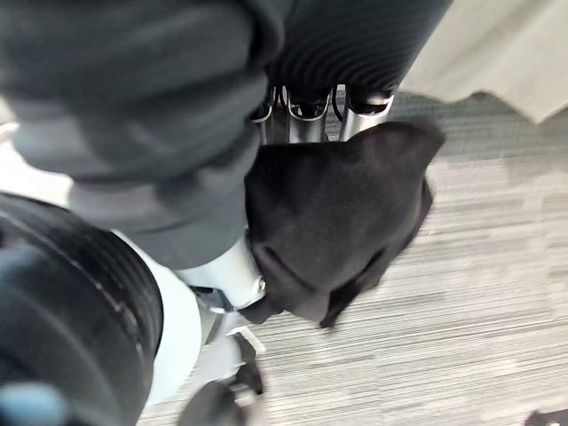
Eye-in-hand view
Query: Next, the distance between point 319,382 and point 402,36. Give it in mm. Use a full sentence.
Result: The distance separating point 319,382 and point 402,36 is roughly 958mm.
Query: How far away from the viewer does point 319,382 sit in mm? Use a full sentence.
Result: The photo places point 319,382 at a depth of 845mm.
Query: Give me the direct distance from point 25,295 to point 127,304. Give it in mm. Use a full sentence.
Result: As the crow flies, point 25,295 to point 127,304 is 36mm.
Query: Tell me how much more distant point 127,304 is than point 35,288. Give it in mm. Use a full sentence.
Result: Relative to point 35,288, point 127,304 is further back by 24mm.
